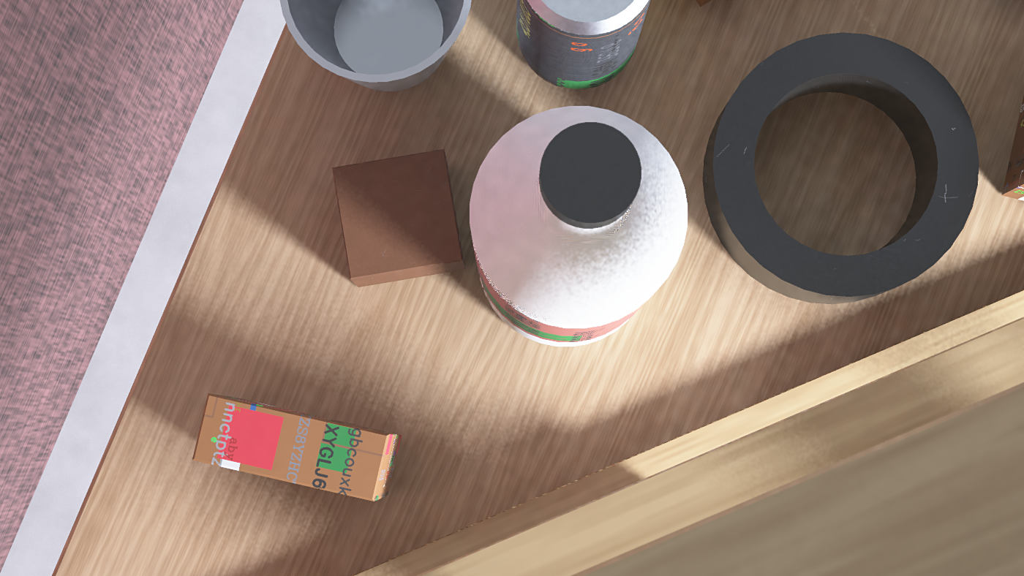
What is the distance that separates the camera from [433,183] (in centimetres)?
88.3

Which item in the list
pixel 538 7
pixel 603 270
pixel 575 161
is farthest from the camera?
pixel 538 7

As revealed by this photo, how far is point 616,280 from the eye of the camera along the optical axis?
28.21 inches

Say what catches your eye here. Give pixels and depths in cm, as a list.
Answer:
- bottle (576, 224): 63.4 cm

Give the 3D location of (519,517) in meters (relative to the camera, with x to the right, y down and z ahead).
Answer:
(0.003, 0.097, 0.907)

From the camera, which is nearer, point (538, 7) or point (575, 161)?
point (575, 161)

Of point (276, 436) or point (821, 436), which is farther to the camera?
point (276, 436)

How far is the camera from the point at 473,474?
36.25 inches

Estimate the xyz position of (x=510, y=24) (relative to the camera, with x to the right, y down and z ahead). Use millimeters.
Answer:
(0, -115, 935)

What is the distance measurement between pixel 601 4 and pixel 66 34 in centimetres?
65.7

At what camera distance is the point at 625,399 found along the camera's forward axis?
923mm

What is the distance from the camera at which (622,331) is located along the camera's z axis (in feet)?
3.036

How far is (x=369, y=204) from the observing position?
0.882 meters

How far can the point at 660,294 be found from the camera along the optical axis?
3.039 ft

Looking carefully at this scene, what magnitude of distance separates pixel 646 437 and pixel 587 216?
1.017 ft

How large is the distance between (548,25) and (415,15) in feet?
0.449

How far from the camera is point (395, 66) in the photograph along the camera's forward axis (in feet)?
3.050

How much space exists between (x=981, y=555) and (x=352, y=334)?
57.5 centimetres
